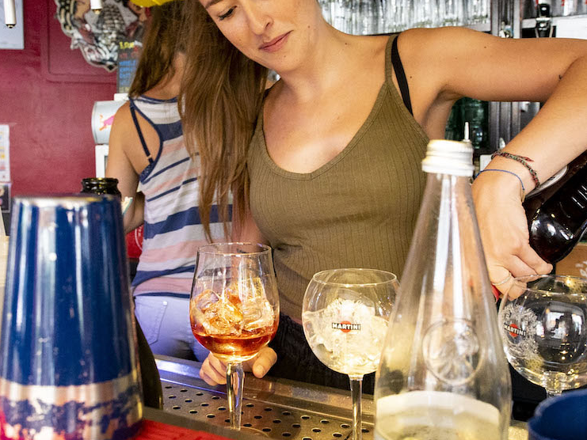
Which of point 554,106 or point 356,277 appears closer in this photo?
point 356,277

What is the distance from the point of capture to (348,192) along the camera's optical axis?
52.2 inches

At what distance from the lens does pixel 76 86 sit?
4000 millimetres

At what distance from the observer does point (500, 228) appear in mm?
815

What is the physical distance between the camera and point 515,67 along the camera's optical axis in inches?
47.8

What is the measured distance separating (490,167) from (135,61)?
3136 millimetres

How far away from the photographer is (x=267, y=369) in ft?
3.27

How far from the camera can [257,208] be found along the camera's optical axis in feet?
4.62

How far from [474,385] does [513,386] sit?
2138mm

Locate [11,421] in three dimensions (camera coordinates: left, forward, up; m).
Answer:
(0.26, 0.57, -0.19)

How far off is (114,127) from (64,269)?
1328mm

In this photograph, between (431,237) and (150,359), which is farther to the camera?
(150,359)

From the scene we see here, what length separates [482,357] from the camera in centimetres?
60

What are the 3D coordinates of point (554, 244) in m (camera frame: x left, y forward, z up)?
(-0.42, 1.05, -0.04)

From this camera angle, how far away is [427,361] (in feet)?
1.96

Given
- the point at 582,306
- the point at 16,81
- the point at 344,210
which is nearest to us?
the point at 582,306

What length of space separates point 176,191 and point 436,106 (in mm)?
725

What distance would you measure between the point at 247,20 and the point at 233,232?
547mm

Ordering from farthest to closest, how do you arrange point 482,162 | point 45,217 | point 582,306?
point 482,162 > point 582,306 > point 45,217

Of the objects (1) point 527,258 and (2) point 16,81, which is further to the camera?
(2) point 16,81

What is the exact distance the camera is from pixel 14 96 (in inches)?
156

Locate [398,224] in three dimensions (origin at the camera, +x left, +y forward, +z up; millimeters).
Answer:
(-221, 1360, -9)

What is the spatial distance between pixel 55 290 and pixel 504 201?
0.57 m
